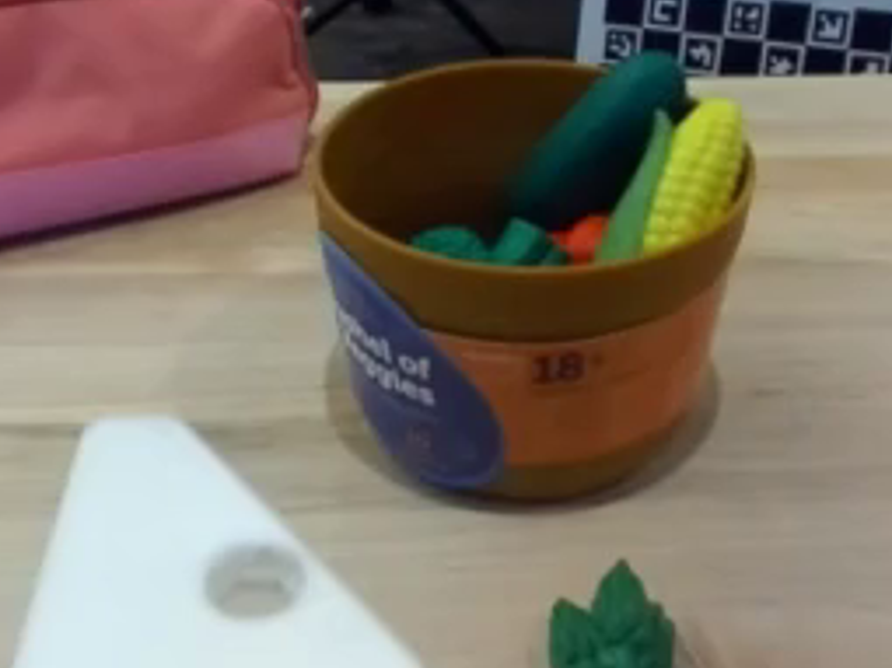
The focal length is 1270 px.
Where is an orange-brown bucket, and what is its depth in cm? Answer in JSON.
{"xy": [522, 299], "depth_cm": 36.0}
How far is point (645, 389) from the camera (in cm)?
38.9
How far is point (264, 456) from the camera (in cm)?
43.0
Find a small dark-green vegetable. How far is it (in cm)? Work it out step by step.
Pixel: (613, 641)
Opposite edges: (547, 636), (676, 636)
Span in the image = 676 - 547 = 129 px
Actual span: about 3.7 cm
Depth = focal length * actual span / span in the image = 1270 * 3.7 / 129 = 36.4 cm
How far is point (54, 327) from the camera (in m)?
0.493
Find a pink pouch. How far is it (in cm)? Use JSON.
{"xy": [15, 106], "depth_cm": 55.1}
